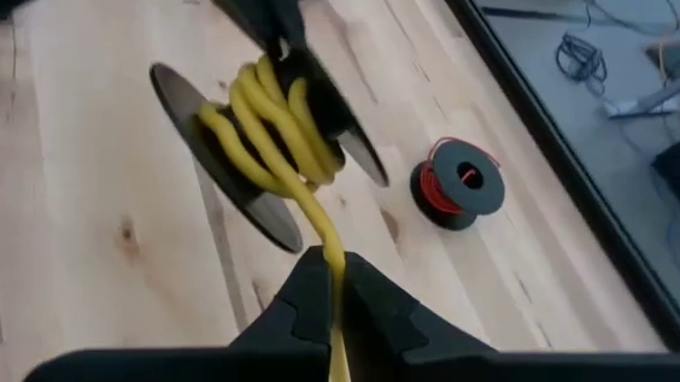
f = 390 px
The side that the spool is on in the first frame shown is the right.
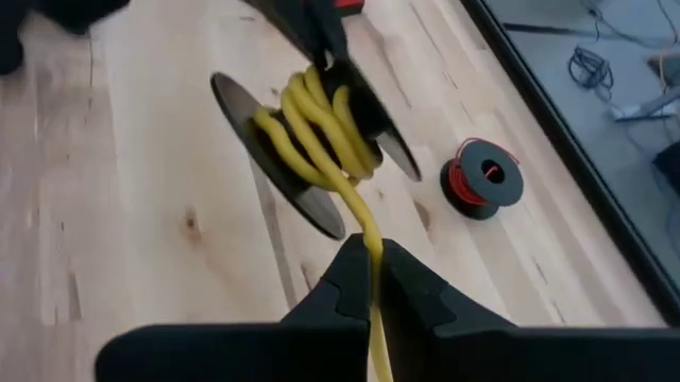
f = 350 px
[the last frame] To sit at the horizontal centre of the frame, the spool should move left.
